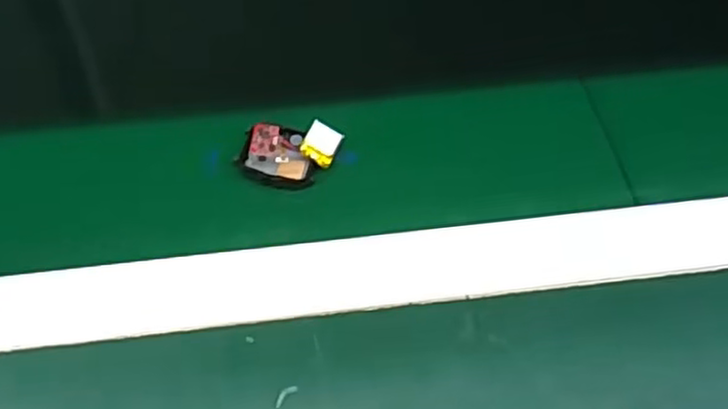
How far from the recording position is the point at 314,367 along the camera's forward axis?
35.1 cm

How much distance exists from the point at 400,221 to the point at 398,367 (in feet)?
0.300

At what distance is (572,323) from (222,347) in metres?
0.176

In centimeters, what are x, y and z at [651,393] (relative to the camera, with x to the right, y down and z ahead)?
(13.5, 8.9, 36.0)

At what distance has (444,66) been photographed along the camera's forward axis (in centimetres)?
122.8

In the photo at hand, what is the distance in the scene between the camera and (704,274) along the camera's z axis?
1.304 ft

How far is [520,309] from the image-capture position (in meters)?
0.375

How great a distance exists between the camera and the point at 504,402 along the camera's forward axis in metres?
0.348

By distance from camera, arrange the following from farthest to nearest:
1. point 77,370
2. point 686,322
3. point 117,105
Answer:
point 117,105
point 686,322
point 77,370

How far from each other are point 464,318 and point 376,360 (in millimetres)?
51

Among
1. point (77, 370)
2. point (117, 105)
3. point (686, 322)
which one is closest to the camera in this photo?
point (77, 370)

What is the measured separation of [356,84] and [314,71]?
8.5 cm

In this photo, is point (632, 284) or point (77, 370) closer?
point (77, 370)

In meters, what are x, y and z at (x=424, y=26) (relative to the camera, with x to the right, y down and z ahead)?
(0.098, -0.296, 1.172)

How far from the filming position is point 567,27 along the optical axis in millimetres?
1183

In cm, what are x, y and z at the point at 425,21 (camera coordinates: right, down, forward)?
(9.9, -30.3, 116.3)

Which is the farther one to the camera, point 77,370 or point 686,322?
point 686,322

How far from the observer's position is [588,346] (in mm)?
368

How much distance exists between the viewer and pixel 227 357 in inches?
13.68

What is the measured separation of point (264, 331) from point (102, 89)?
23.97 inches

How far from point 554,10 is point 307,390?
96.3 cm

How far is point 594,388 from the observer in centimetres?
35.7
